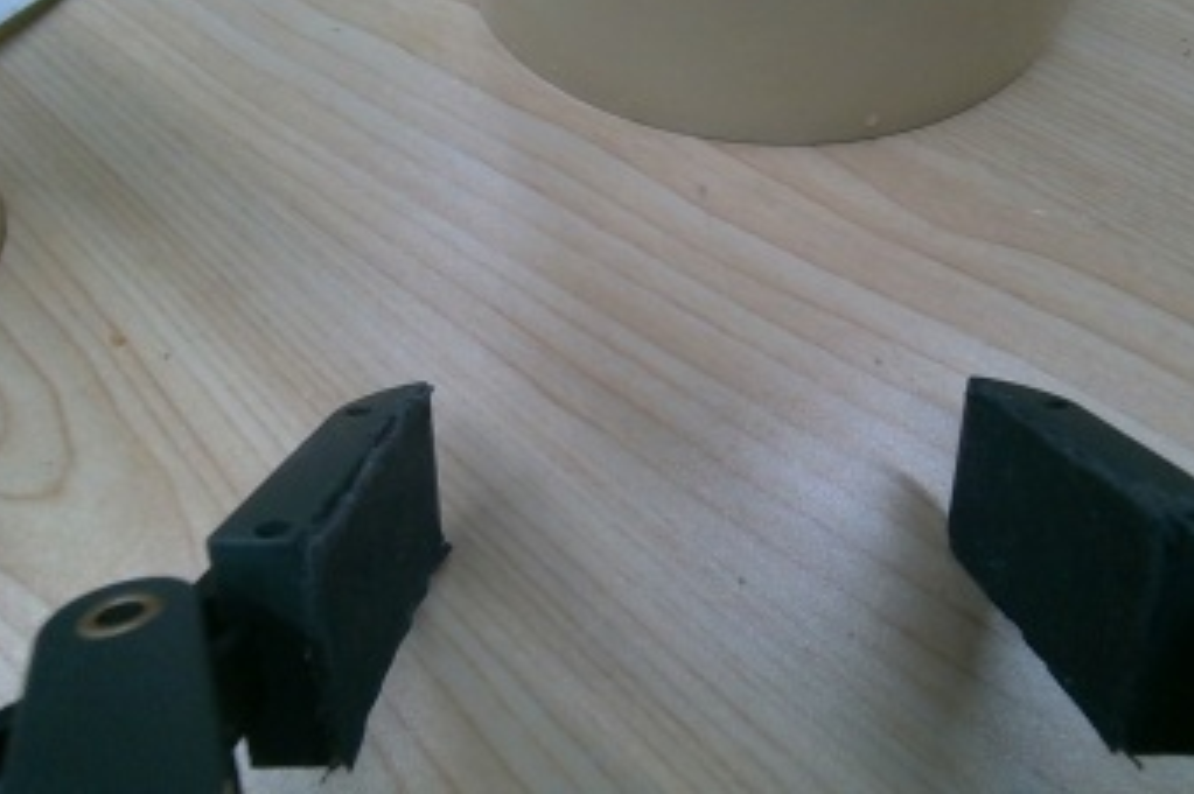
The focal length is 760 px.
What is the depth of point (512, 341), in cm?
12.1
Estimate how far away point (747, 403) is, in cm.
11.5
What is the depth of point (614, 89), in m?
0.142
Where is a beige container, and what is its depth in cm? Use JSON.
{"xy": [779, 50], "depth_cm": 12.6}
